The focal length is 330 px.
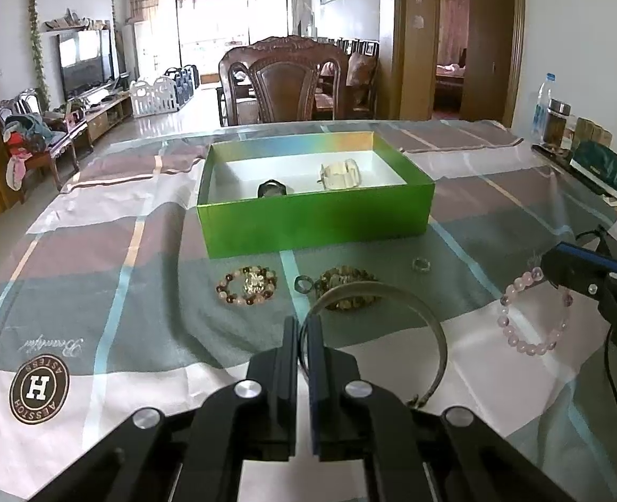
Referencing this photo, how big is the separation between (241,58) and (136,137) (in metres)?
3.087

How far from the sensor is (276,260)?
370 millimetres

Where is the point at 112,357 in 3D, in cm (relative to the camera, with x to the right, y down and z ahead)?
(-18.2, 10.0, 25.4)

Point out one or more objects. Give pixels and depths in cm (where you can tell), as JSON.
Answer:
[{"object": "open green box", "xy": [316, 219], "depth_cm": 36.2}, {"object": "dark ring", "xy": [303, 284]}, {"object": "checked cloth", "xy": [114, 277], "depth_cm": 34.0}, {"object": "green-brown bead bracelet", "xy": [348, 280]}, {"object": "pink-brown bead bracelet", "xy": [247, 285]}, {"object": "silver ring", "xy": [421, 265]}]

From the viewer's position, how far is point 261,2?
4.538 m

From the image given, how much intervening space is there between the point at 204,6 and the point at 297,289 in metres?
6.201

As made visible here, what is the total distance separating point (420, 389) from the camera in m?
0.239

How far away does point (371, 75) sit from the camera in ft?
7.977

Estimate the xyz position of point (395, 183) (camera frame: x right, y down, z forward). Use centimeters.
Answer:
(13.3, -10.2, 47.9)

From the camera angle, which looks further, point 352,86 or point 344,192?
point 352,86

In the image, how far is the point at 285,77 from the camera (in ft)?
3.322

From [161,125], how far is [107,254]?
400.7cm

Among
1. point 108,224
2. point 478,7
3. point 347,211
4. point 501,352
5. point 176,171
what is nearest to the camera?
point 501,352

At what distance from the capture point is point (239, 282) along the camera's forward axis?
340 mm

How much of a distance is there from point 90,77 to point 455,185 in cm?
506.9

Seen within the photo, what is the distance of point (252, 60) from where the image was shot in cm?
97.0

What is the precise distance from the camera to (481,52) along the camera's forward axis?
98.74 inches

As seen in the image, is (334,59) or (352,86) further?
(352,86)
